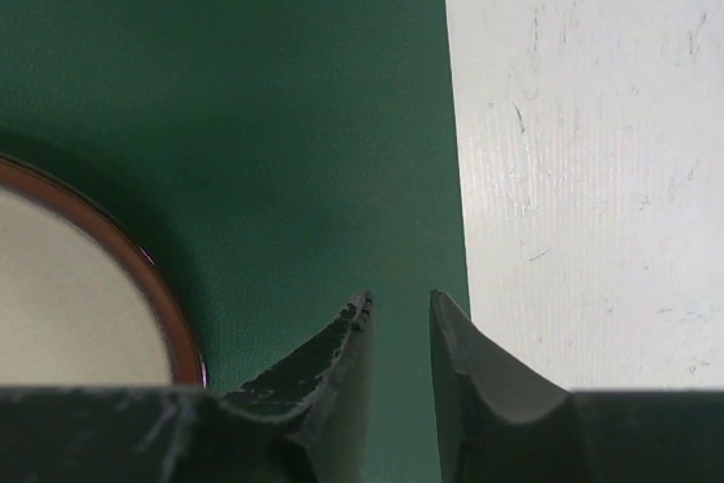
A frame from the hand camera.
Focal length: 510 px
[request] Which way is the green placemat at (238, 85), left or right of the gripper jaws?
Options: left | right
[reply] left
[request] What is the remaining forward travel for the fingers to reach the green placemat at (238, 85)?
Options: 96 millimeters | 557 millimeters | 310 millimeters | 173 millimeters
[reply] 96 millimeters
